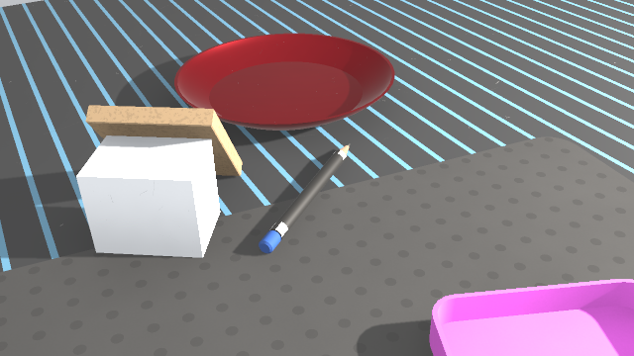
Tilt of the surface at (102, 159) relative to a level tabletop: 0 deg
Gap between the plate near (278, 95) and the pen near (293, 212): 0.017 metres
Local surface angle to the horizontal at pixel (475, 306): 90 deg
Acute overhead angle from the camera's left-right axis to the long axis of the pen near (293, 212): 65 deg
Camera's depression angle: 33 deg
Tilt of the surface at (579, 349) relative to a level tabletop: 0 deg
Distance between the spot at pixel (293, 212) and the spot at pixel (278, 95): 0.143 metres
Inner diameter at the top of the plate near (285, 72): 0.146 metres
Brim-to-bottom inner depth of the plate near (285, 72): 0.015 metres
